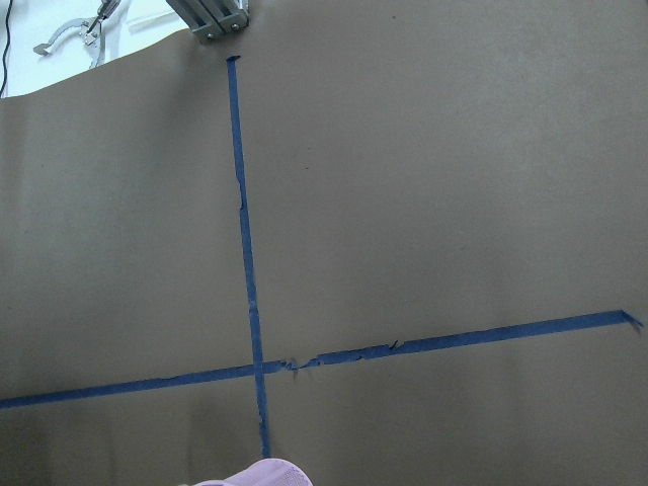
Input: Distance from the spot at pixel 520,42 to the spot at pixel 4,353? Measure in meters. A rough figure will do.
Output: Approximately 0.65 meters.
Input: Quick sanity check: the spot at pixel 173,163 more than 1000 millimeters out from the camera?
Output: no
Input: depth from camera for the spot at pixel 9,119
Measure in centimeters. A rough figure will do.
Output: 63 centimeters from the camera.
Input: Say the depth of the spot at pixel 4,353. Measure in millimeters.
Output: I'd estimate 546 millimeters.
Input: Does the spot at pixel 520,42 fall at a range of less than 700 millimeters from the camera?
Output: yes
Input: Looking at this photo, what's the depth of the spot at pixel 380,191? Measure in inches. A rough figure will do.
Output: The depth is 17 inches.
